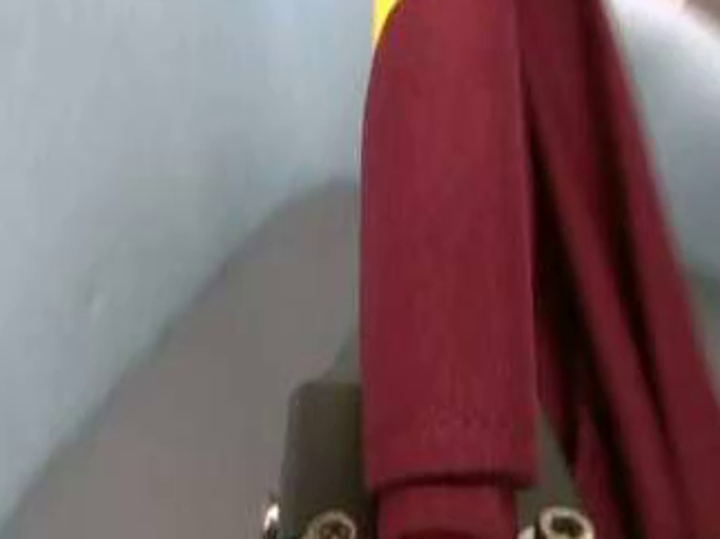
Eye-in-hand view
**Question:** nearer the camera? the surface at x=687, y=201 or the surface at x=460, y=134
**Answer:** surface at x=460, y=134

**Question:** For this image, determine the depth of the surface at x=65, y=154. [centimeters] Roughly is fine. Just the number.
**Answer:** 61

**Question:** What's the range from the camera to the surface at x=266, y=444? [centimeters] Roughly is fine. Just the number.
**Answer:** 61

